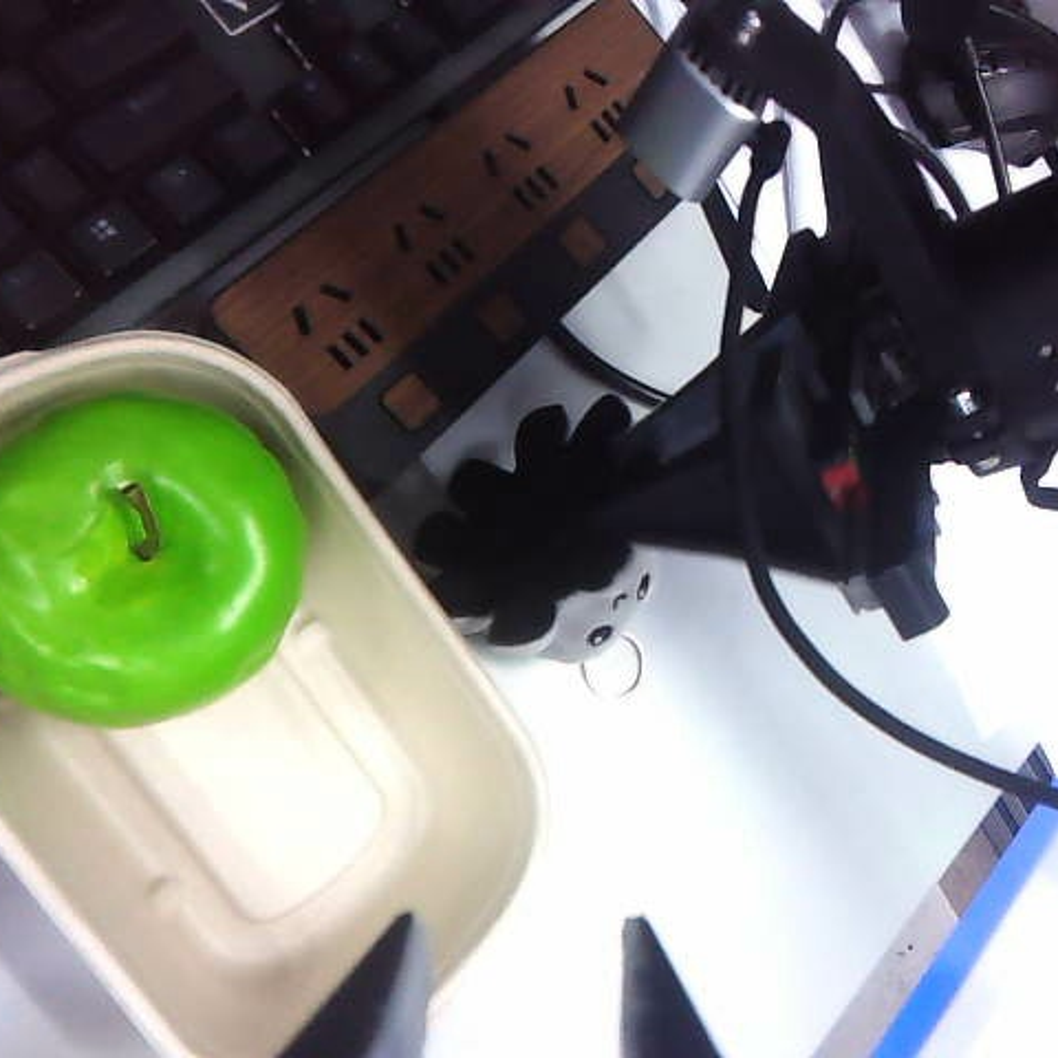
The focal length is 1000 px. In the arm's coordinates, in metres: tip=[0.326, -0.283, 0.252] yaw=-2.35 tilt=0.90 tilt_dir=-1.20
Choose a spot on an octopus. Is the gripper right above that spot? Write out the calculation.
Octopus: at (569, 624)
Going straight down, the gripper lands at: (227, 856)
Error right in the picture ≈ 0.081 m
Error up in the picture ≈ 0.066 m
Picture right, in the arm's axes = (cos(yaw), sin(yaw)) = (cos(-2.35), sin(-2.35)) = (-0.703, -0.711)
Picture up, in the arm's axes = (-sin(yaw), cos(yaw)) = (0.711, -0.703)
Move = error right × picture right + error up × picture up = 0.081 × (-0.703, -0.711) + 0.066 × (0.711, -0.703) = (-0.010, -0.104) m
New position = tip + move = (0.326, -0.283) + (-0.010, -0.104) = (0.316, -0.387) m
Length of the move = √((-0.010)² + (-0.104)²) = 0.104 m
Lined up (within 0.02 m)? 0.104 ≥ 0.02, so no
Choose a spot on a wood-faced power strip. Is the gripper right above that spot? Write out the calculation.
Wood-faced power strip: at (448, 243)
Going straight down, the gripper lands at: (227, 856)
Error right in the picture ≈ 0.036 m
Error up in the picture ≈ 0.182 m
Picture right, in the arm's axes = (cos(yaw), sin(yaw)) = (cos(-2.35), sin(-2.35)) = (-0.703, -0.711)
Picture up, in the arm's axes = (-sin(yaw), cos(yaw)) = (0.711, -0.703)
Move = error right × picture right + error up × picture up = 0.036 × (-0.703, -0.711) + 0.182 × (0.711, -0.703) = (0.104, -0.154) m
New position = tip + move = (0.326, -0.283) + (0.104, -0.154) = (0.430, -0.437) m
Length of the move = √(0.104² + (-0.154)²) = 0.186 m
Lined up (within 0.02 m)? 0.186 ≥ 0.02, so no
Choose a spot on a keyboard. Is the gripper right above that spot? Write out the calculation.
Keyboard: at (51, 155)
Going straight down, the gripper lands at: (227, 856)
Error right in the picture ≈ -0.070 m
Error up in the picture ≈ 0.167 m
Picture right, in the arm's axes = (cos(yaw), sin(yaw)) = (cos(-2.35), sin(-2.35)) = (-0.703, -0.711)
Picture up, in the arm's axes = (-sin(yaw), cos(yaw)) = (0.711, -0.703)
Move = error right × picture right + error up × picture up = -0.070 × (-0.703, -0.711) + 0.167 × (0.711, -0.703) = (0.168, -0.068) m
New position = tip + move = (0.326, -0.283) + (0.168, -0.068) = (0.494, -0.351) m
Length of the move = √(0.168² + (-0.068)²) = 0.181 m
Lined up (within 0.02 m)? 0.181 ≥ 0.02, so no
